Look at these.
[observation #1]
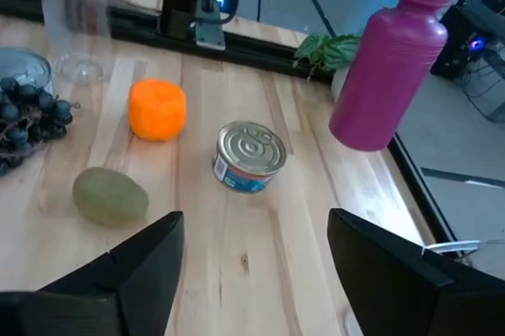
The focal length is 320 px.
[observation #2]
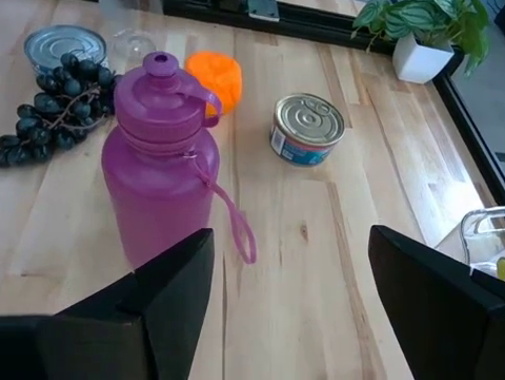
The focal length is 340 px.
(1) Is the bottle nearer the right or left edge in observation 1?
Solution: right
